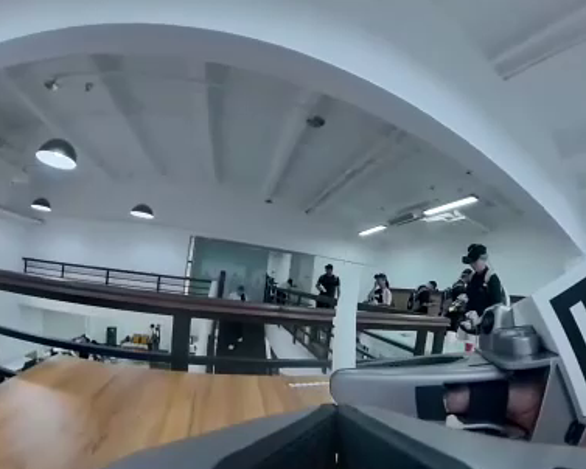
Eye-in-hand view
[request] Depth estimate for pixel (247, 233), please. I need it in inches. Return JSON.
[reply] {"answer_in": 252.5}
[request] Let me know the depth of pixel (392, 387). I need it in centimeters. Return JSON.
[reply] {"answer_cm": 9.7}
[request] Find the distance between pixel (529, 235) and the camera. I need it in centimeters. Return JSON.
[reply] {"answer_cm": 331.2}
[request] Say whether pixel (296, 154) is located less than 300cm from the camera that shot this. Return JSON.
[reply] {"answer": false}
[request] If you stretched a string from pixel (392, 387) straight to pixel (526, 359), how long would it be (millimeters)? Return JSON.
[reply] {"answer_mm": 71}
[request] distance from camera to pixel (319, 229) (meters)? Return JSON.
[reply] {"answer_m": 6.329}
